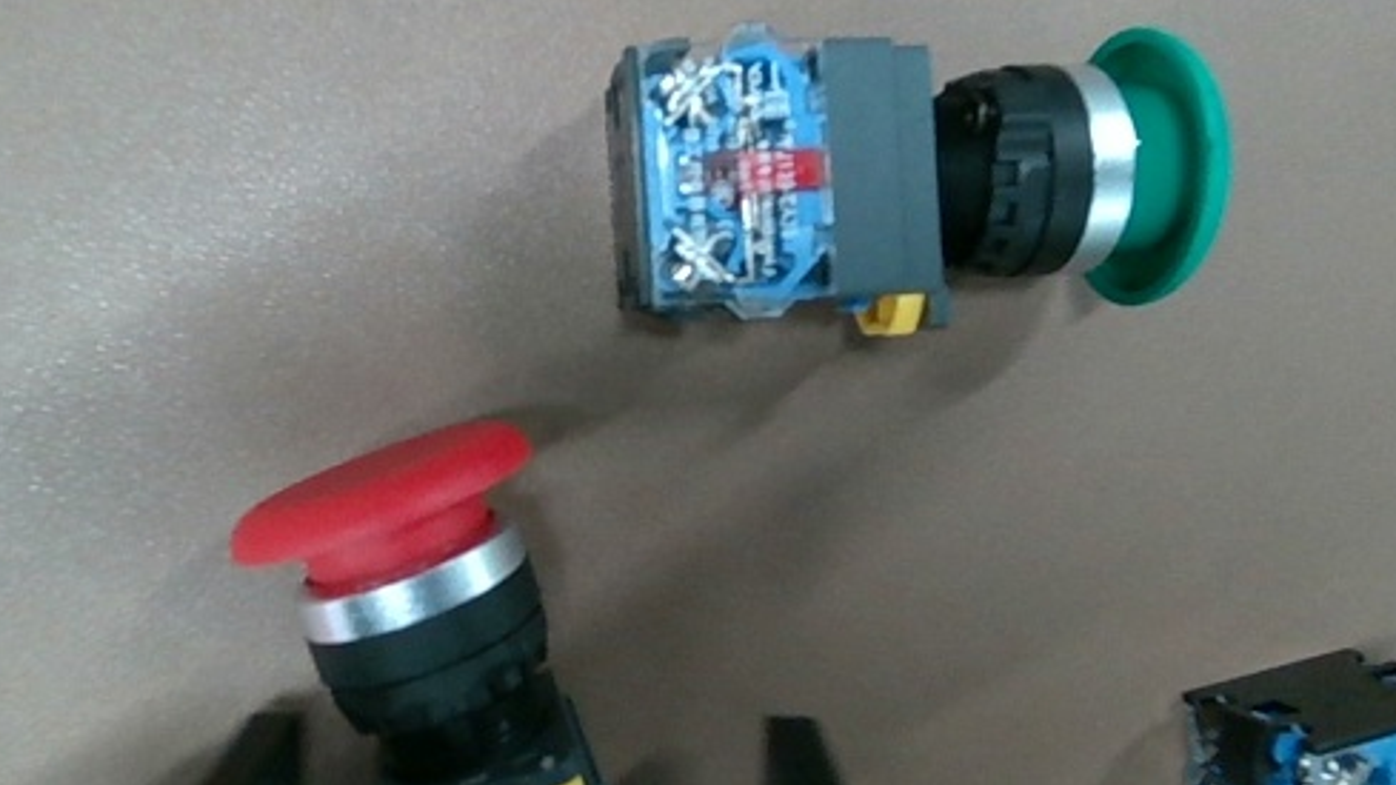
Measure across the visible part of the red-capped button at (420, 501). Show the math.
Real span ~ 3.3 cm
Opposite edges: (261, 564), (527, 460)
Span in pixels = sqrt((527 - 261)**2 + (564 - 460)**2) = 286 px
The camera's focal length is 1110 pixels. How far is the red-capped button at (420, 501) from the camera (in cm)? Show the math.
Distance from the camera = focal length * real span / span in pixels = 1110 * 3.3 / 286 = 12.8 cm
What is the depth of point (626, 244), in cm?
15.2
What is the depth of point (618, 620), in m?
0.165
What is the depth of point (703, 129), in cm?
14.1
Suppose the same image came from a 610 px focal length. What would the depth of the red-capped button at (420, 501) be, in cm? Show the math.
Distance from the camera = focal length * real span / span in pixels = 610 * 3.3 / 286 = 7.0 cm
